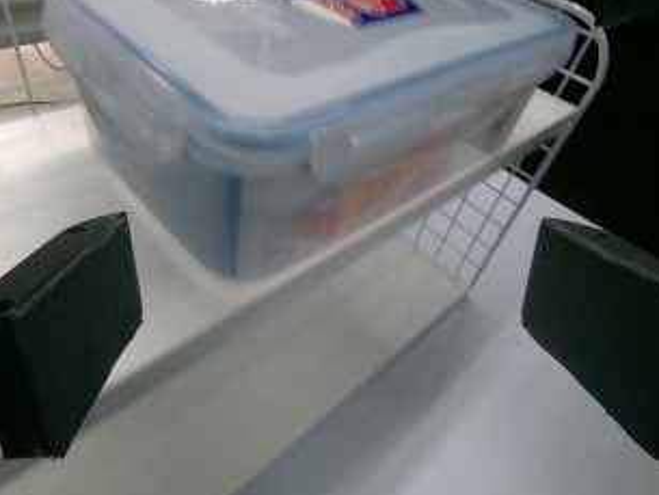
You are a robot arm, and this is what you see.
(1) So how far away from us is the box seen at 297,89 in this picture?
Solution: roughly 5 inches
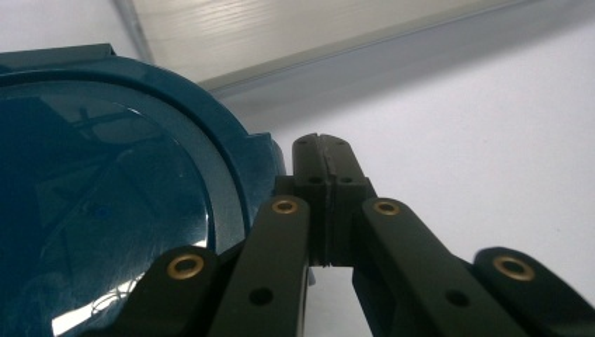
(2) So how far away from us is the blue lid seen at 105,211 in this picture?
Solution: roughly 3 inches
